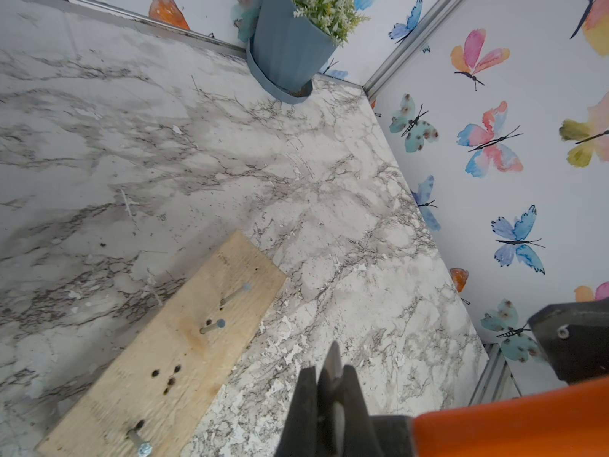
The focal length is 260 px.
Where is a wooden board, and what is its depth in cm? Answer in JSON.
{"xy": [127, 397], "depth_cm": 18.7}
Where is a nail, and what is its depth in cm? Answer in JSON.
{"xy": [219, 324], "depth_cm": 23.8}
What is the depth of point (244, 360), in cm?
28.2
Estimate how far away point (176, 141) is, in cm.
31.8
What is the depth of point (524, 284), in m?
0.581
